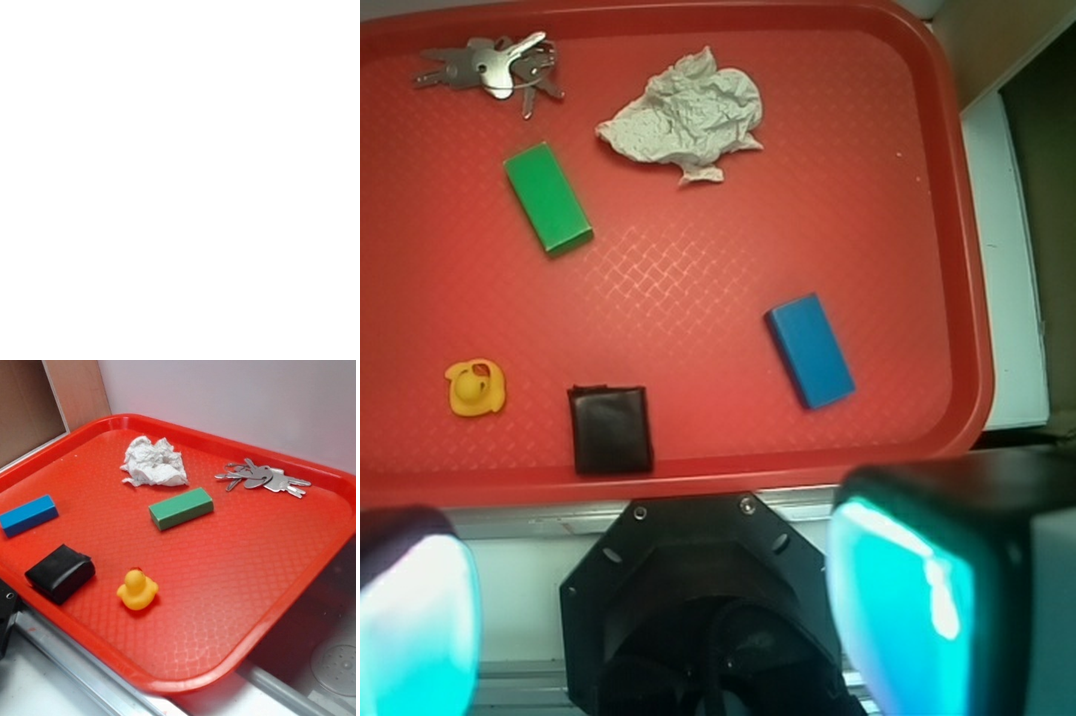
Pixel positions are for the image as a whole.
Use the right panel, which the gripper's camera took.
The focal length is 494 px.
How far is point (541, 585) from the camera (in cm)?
28.9
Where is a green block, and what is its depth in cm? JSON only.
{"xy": [548, 199], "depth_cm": 29.4}
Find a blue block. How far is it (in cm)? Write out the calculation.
Position in the image: (808, 348)
Edge pixels: (789, 303), (832, 403)
Size in pixels = √((832 - 789)² + (403 - 303)²) = 109 px
Actual size ≈ 6.5 cm
Distance from the camera = focal length · actual size / size in pixels = 494 · 6.5 / 109 = 29.5 cm
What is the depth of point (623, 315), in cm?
30.0
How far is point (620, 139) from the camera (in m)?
0.300
